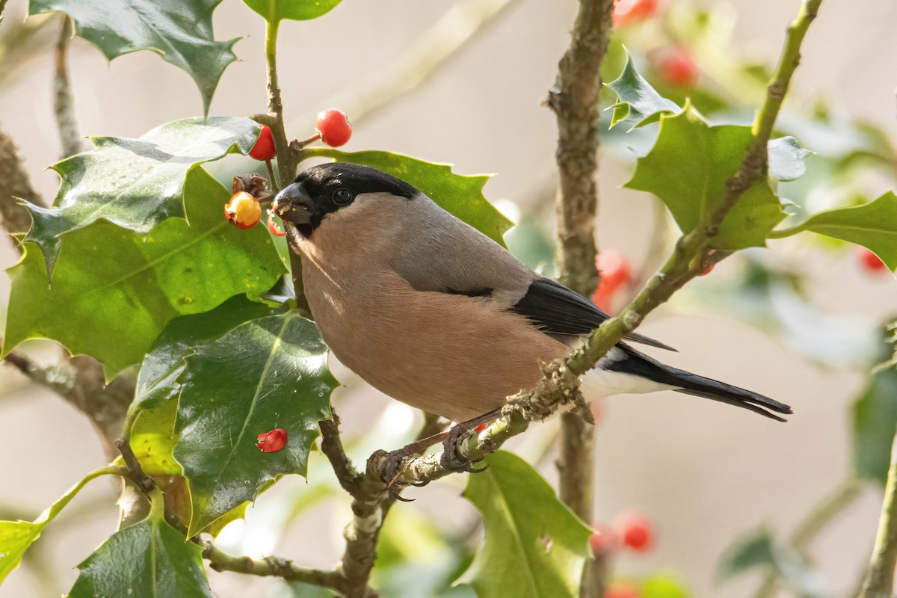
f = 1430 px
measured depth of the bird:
0.383 m.
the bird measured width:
0.063 m.
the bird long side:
0.150 m.
